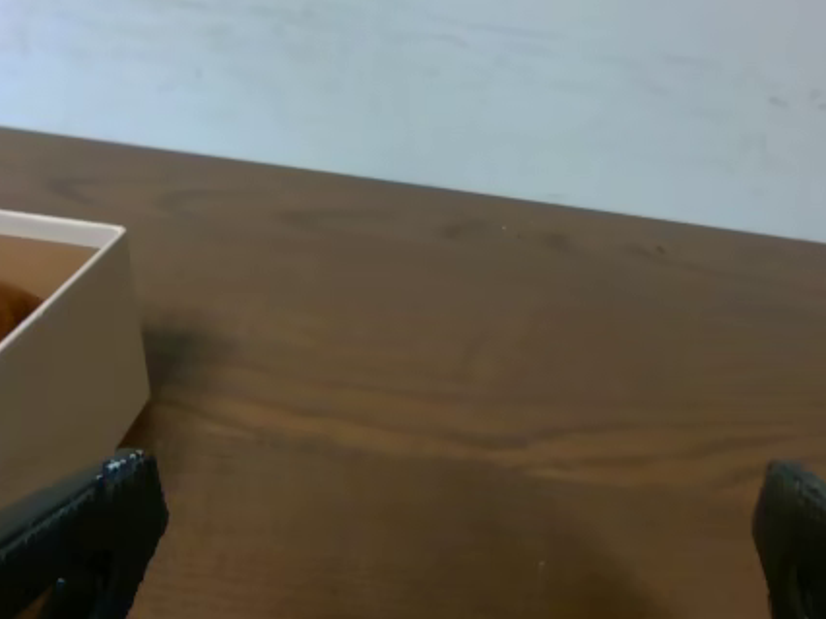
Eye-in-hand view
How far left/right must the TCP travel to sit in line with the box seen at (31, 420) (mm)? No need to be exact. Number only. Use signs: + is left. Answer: +150
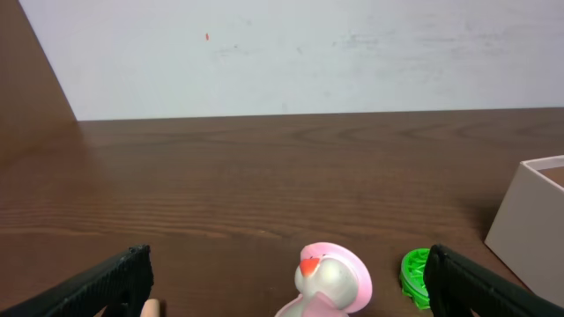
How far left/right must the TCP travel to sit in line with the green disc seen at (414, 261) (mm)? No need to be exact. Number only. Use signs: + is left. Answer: -119
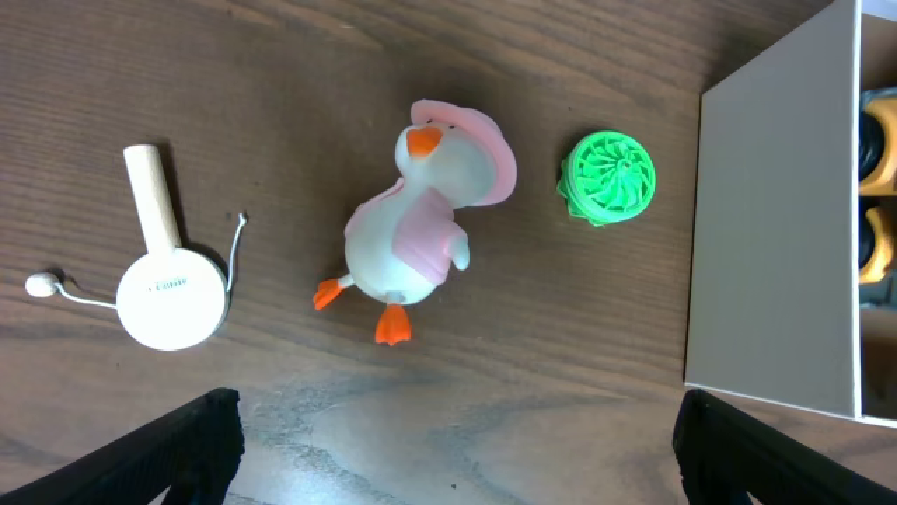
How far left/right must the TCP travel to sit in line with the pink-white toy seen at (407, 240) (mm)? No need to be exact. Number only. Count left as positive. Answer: +20
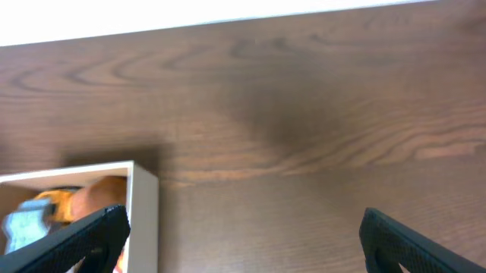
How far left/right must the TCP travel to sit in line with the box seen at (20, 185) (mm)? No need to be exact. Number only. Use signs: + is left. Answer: +306
